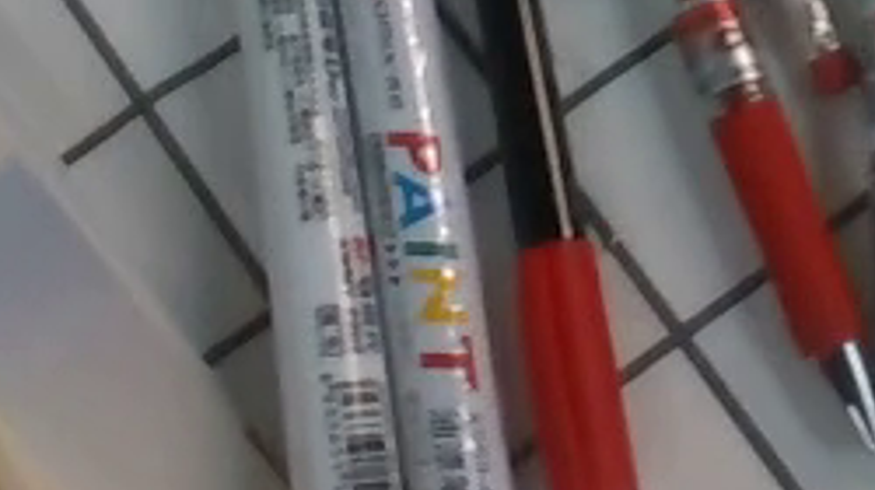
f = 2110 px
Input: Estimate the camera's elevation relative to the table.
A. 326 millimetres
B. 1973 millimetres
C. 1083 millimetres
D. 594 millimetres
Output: A. 326 millimetres
